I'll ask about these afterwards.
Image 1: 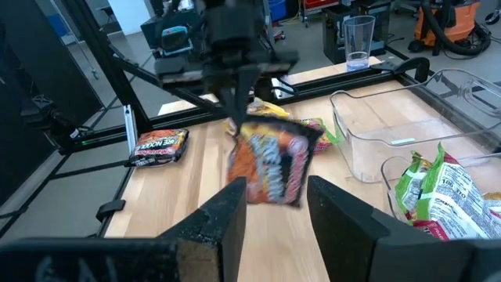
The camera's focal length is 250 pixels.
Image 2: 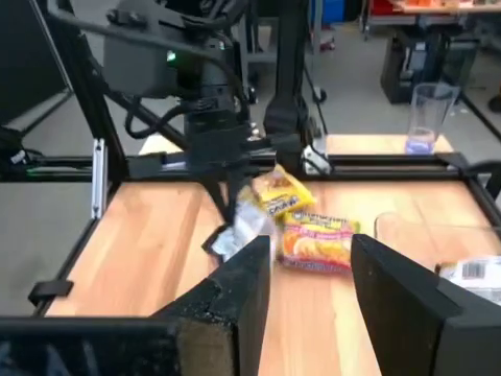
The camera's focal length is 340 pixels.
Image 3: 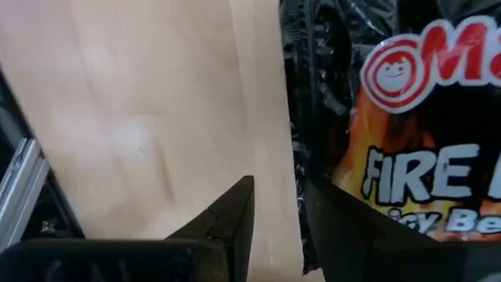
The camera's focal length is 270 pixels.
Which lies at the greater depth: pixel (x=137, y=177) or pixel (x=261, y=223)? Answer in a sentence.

Pixel (x=137, y=177) is further away.

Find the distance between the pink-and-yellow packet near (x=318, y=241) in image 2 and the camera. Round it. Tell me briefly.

Around 53 centimetres.

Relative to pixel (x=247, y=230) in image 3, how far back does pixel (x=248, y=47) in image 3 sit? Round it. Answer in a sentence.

Pixel (x=248, y=47) in image 3 sits 3 centimetres further back.

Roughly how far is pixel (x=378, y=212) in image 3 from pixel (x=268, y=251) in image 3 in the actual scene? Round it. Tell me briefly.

About 9 centimetres apart.

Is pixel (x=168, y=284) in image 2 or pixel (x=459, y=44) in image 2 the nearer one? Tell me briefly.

Going with pixel (x=168, y=284) in image 2.

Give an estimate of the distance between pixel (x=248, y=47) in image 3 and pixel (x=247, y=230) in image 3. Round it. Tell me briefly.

About 7 centimetres apart.

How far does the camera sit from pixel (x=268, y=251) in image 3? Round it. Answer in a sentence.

It's roughly 15 centimetres from the lens.

